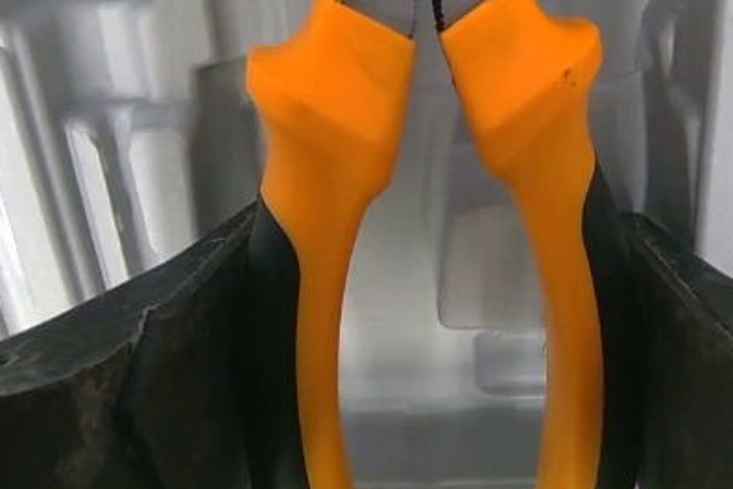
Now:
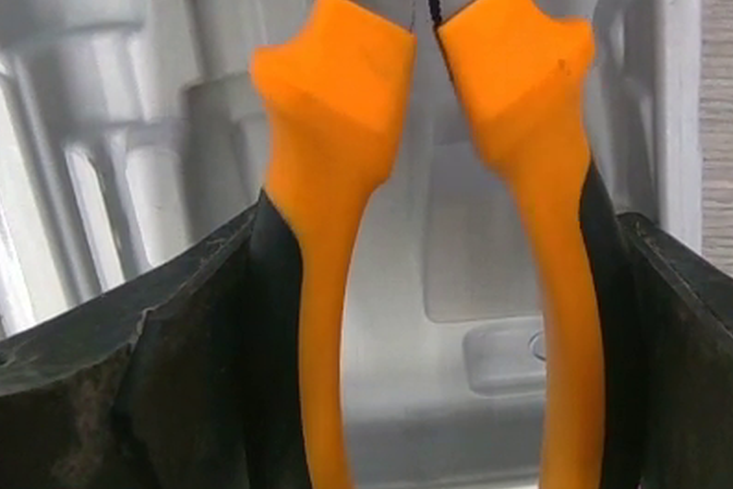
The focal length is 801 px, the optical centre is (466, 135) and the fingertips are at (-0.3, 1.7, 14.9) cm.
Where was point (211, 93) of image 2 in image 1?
[223, 74]
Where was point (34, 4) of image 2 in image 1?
out of view
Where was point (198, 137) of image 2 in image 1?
[207, 120]
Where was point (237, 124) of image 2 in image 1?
[248, 109]
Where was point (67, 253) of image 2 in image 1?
[65, 233]
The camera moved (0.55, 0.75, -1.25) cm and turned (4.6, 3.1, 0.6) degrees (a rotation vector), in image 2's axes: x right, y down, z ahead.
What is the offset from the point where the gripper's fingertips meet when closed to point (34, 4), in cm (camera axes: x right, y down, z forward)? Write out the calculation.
Same point in image 1: out of view, so can't triangulate
Depth by eye ≈ 13.5 cm
Right of the camera = (x − centre x) × depth ÷ focal length = (34 − 466) × 13.5 ÷ 801 = -7.3 cm
Down from the camera = (y − centre y) × depth ÷ focal length = (4 − 135) × 13.5 ÷ 801 = -2.2 cm
From the fingertips = (right, down, depth) − fingertips = (-7.3, -2.2, 13.5) − (-0.3, 1.7, 14.9) = (-7.0, -3.9, -1.4) cm
Between the fingers? no
